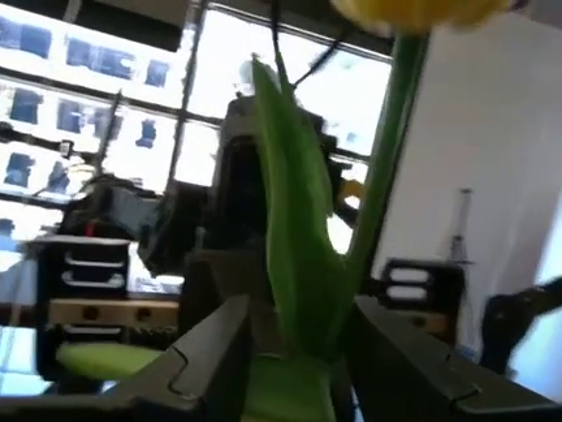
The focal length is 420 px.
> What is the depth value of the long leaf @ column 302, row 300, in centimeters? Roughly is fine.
11 cm
